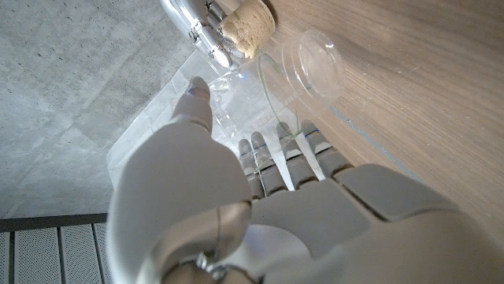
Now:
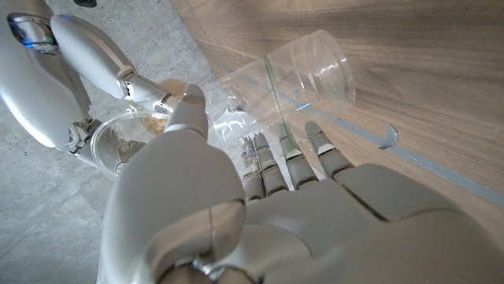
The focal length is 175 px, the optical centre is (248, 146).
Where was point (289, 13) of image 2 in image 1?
out of view
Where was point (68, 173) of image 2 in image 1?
[58, 109]
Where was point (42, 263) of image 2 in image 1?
[57, 183]
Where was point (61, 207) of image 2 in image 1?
[60, 138]
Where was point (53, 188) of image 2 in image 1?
[48, 123]
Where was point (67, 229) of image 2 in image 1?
[71, 156]
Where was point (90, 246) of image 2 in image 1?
[95, 169]
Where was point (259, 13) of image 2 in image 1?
out of view
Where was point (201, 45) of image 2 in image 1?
out of view
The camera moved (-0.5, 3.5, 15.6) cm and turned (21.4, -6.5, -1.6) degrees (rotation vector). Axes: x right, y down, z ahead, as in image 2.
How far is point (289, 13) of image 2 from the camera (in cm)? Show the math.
In image 1: out of view, so can't triangulate
Estimated depth: about 22.3 cm
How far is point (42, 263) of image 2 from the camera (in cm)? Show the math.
In image 1: (57, 183)
Lens distortion: small, but non-square pixels can throw off triangulation
Estimated depth: about 89.8 cm
